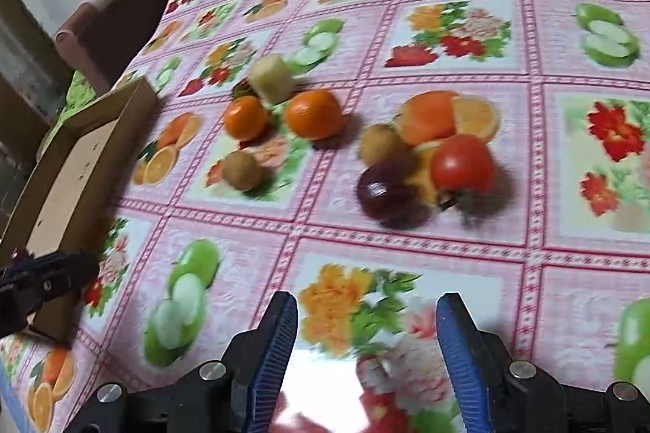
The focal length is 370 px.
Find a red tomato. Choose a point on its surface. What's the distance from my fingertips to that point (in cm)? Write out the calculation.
Where the fingertips would meet: pixel (367, 307), depth ≈ 12.9 cm
Red tomato: pixel (461, 164), depth ≈ 15.5 cm
Ahead = object depth - fingertip depth = 15.5 - 12.9 = 2.6 cm
Right of the fingertips ≈ 4.1 cm
Down from the fingertips ≈ -5.5 cm
Straight-line distance = sqrt(ahead^2 + right^2 + down^2) = sqrt(2.6^2 + 4.1^2 + (-5.5)^2) = 7.3 cm
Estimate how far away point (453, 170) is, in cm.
15.7
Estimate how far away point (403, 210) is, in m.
0.171
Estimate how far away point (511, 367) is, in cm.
7.7
